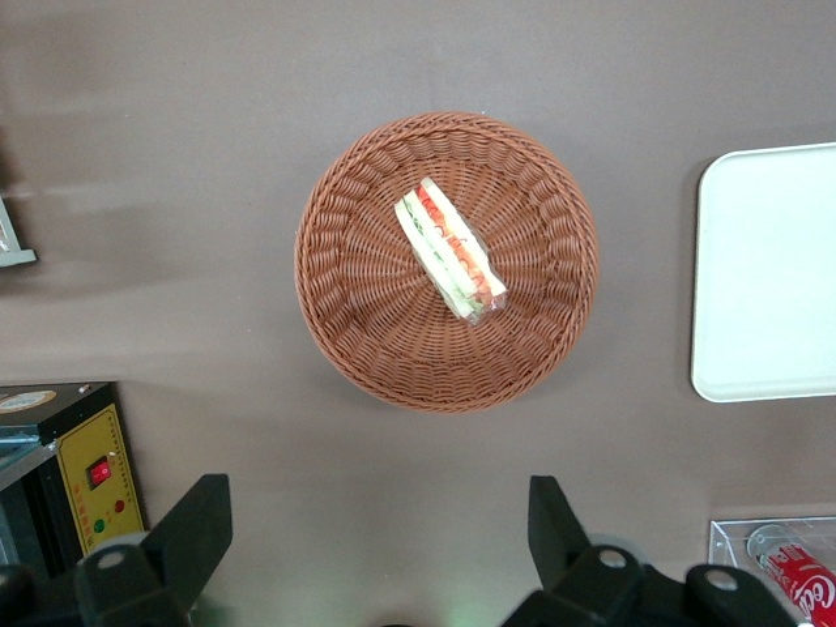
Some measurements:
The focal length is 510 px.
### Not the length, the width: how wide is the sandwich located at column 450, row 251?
0.051 meters.

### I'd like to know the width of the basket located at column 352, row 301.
0.290 meters.

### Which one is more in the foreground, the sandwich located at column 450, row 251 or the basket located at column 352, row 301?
The sandwich.

